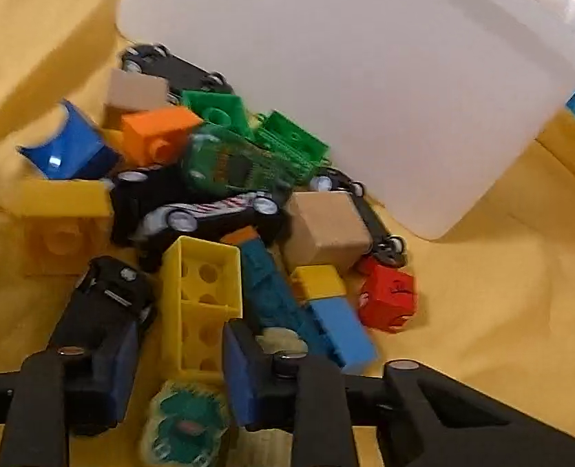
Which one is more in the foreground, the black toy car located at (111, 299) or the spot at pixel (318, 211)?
black toy car located at (111, 299)

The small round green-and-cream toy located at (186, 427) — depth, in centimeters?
15

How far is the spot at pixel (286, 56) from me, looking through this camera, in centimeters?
24

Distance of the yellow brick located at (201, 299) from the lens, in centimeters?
17

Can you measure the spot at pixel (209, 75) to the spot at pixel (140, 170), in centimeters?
10

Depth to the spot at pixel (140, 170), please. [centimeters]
19

